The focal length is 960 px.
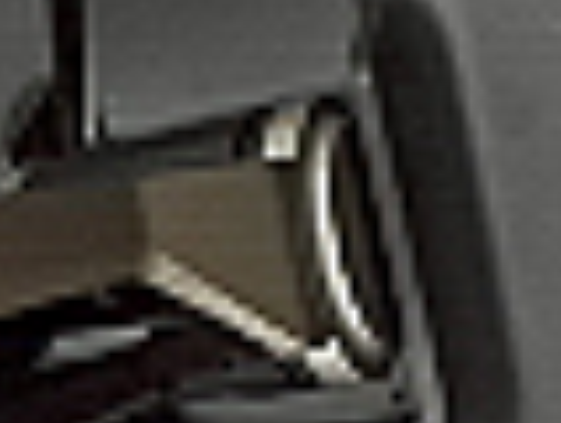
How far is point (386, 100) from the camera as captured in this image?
0.449 metres

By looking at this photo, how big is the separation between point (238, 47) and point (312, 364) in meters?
0.207

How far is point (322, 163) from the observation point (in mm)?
398

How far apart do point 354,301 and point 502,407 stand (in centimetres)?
8.6

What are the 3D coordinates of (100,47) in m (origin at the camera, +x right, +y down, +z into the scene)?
(-0.110, -0.100, 0.570)

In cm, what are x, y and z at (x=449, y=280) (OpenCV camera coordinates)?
(7.4, 2.9, 43.5)

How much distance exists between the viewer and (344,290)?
391 millimetres

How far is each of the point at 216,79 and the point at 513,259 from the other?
0.196 m

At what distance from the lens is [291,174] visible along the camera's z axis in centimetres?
39.4

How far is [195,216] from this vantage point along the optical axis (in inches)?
13.47

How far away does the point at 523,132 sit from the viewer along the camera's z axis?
427mm

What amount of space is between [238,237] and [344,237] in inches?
2.21

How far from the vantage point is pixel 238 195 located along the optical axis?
364 mm

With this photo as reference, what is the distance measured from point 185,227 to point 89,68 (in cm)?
26.0

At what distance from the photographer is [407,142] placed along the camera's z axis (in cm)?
44.5

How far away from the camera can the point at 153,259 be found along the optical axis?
1.044 feet

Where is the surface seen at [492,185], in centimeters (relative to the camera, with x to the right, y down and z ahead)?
(9.3, -1.3, 43.1)

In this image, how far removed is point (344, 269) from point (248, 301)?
5.2 cm
